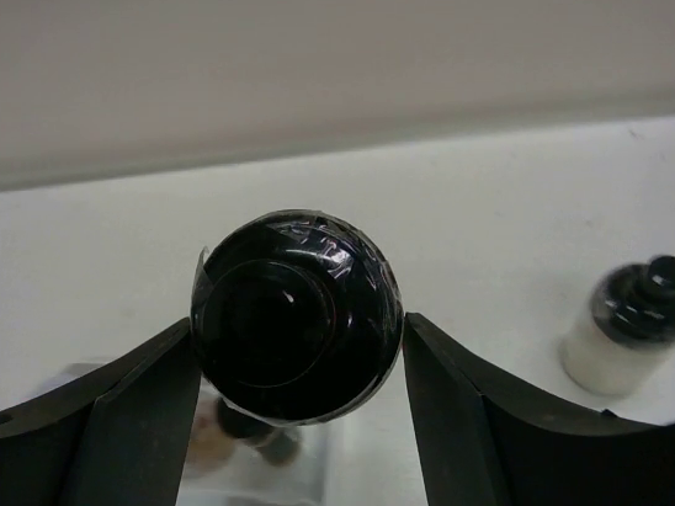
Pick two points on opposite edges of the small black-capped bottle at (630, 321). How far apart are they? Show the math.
True size ≈ 5.8 cm
Endpoints: (593, 293), (669, 352)
Size in pixels = sqrt((669 - 593)^2 + (352 - 293)^2) = 96 px
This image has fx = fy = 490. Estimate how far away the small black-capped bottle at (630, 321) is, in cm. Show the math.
Distance = focal length * true size / size in pixels = 490 * 5.8 / 96 = 29.6 cm
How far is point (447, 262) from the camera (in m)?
0.474
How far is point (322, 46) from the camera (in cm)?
51.6
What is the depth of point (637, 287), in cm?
29.5
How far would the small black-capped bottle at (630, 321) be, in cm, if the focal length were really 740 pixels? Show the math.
Distance = focal length * true size / size in pixels = 740 * 5.8 / 96 = 44.7 cm
